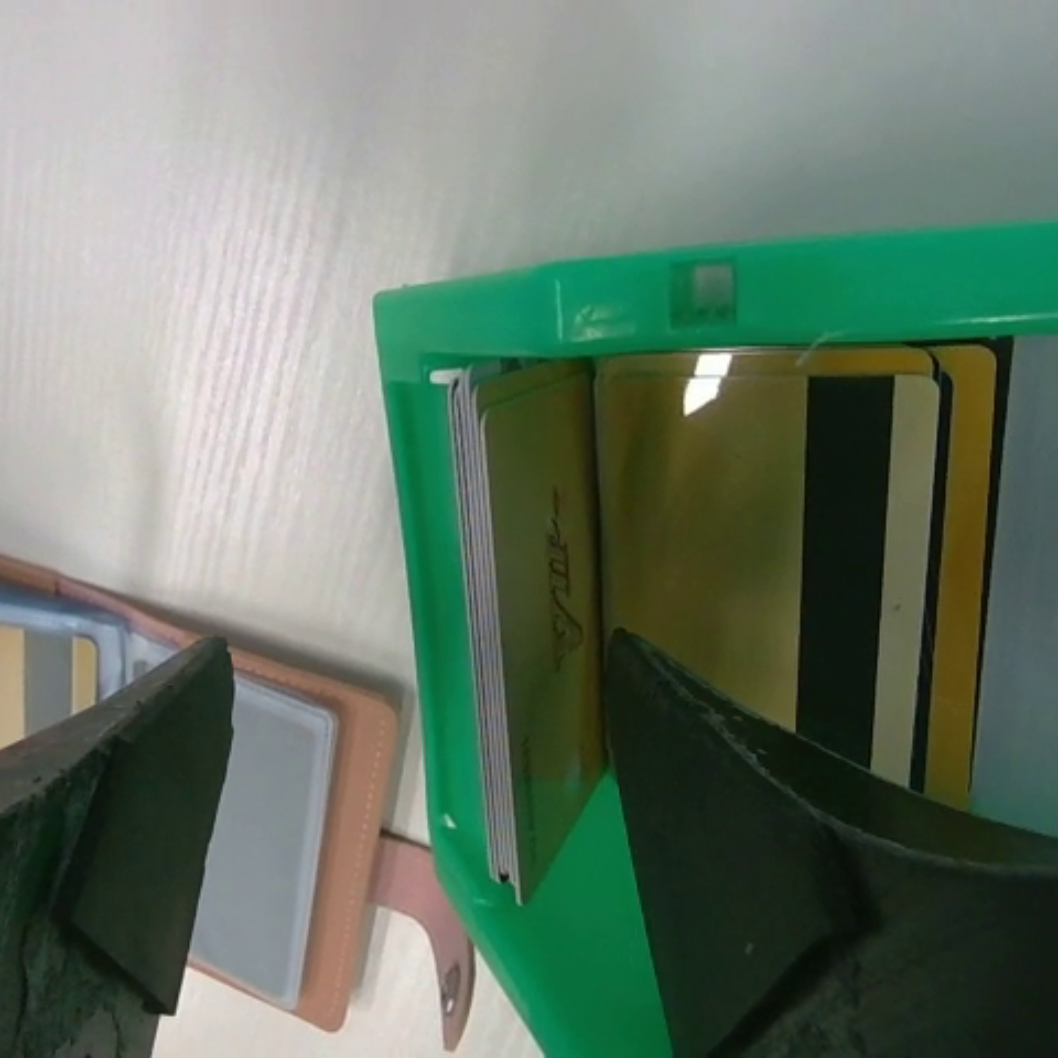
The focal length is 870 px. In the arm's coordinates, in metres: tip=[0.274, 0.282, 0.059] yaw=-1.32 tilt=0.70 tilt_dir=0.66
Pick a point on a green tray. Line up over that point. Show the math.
Green tray: pixel (567, 953)
Going straight down, the gripper lands at: (427, 646)
Offset right in the image ~ 0.030 m
Offset up in the image ~ -0.045 m
Image right, in the arm's axes = (cos(yaw), sin(yaw)) = (cos(-1.32), sin(-1.32)) = (0.248, -0.969)
Image up, in the arm's axes = (-sin(yaw), cos(yaw)) = (0.969, 0.248)
Move = offset right * image right + offset up * image up = 0.030 * (0.248, -0.969) + (-0.045) * (0.969, 0.248) = (-0.036, -0.040) m
Target = tip + move = (0.274, 0.282) + (-0.036, -0.040) = (0.238, 0.242) m
Distance to move = sqrt((-0.036)**2 + (-0.040)**2) = 0.054 m
Lined up before the move (within 0.02 m)? 0.054 >= 0.02, so no
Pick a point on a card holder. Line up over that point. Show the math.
Card holder: pixel (371, 865)
Going straight down, the gripper lands at: (427, 646)
Offset right in the image ~ -0.028 m
Offset up in the image ~ -0.076 m
Image right, in the arm's axes = (cos(yaw), sin(yaw)) = (cos(-1.32), sin(-1.32)) = (0.248, -0.969)
Image up, in the arm's axes = (-sin(yaw), cos(yaw)) = (0.969, 0.248)
Move = offset right * image right + offset up * image up = -0.028 * (0.248, -0.969) + (-0.076) * (0.969, 0.248) = (-0.081, 0.008) m
Target = tip + move = (0.274, 0.282) + (-0.081, 0.008) = (0.193, 0.290) m
Distance to move = sqrt((-0.081)**2 + 0.008**2) = 0.081 m
Lined up before the move (within 0.02 m)? 0.081 >= 0.02, so no
